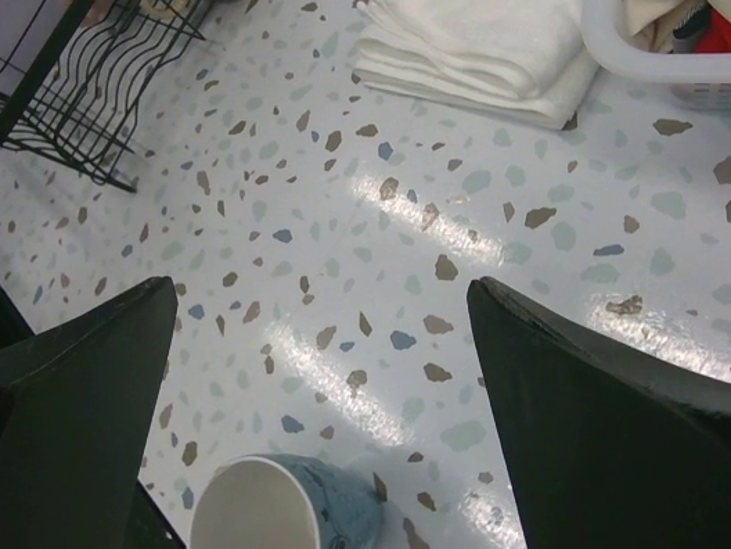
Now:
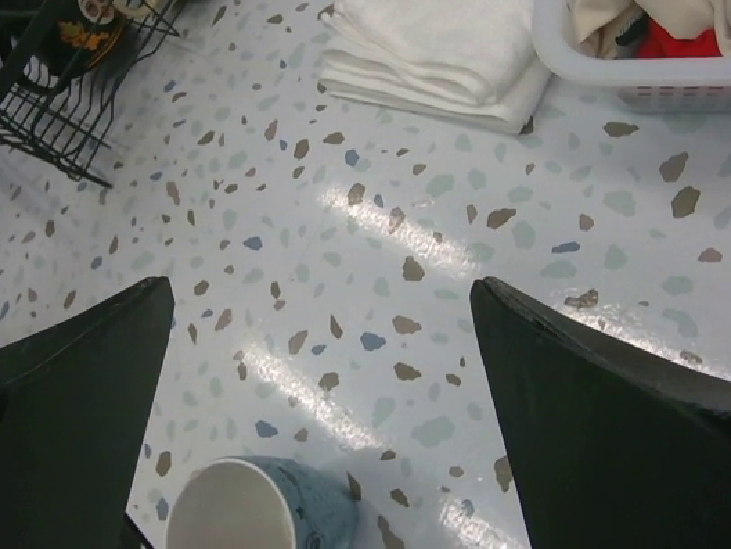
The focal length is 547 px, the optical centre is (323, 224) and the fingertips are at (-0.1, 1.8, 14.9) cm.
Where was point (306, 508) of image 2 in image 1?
[331, 510]
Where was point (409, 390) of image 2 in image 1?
[439, 391]
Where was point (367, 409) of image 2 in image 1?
[395, 409]
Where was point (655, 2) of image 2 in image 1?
out of view
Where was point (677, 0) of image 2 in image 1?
out of view
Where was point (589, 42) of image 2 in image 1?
[642, 34]
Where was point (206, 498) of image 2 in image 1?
[231, 495]
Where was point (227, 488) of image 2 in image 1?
[252, 487]
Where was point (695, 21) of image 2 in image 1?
out of view
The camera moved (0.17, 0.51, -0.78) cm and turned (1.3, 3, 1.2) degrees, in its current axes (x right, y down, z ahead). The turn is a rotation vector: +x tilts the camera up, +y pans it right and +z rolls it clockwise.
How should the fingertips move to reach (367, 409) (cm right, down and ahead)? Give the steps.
Same point in image 1: (395, 409)
Lens distortion: small
With the camera's turn undone = (395, 409) rotated by (-1.3, -3, -1.2) degrees = (370, 421)
Parallax in y = 421 - 409 = 12 px
Pixels from centre = 421 - 224 = 197 px
Depth = (focal length * move down - pixels from centre * move ahead) / parallax = (547 * 0.51 - 197 * (-0.78)) / 12 = (278.97 - (-153.66)) / 12 = 432.63 / 12 = 36.1 cm
Right of the camera = (x - centre x) * depth / focal length = (367 - 323) * 36.1 / 547 = 2.9 cm
Down from the camera = (y - centre y) * depth / focal length = (409 - 224) * 36.1 / 547 = 12.2 cm
Offset = (right, down, depth) - fingertips = (2.9, 12.2, 36.1) - (-0.1, 1.8, 14.9) = (3.0, 10.4, 21.2) cm
Between the fingers? no
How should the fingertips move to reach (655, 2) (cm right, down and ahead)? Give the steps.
Same point in image 1: out of view, so can't triangulate
Estimated depth ≈ 24.8 cm
Right of the camera ≈ 15.3 cm
Down from the camera ≈ -10.2 cm
Offset = (right, down, depth) - fingertips = (15.3, -10.2, 24.8) - (-0.1, 1.8, 14.9) = (15.4, -12.0, 9.9) cm
Between the fingers? no
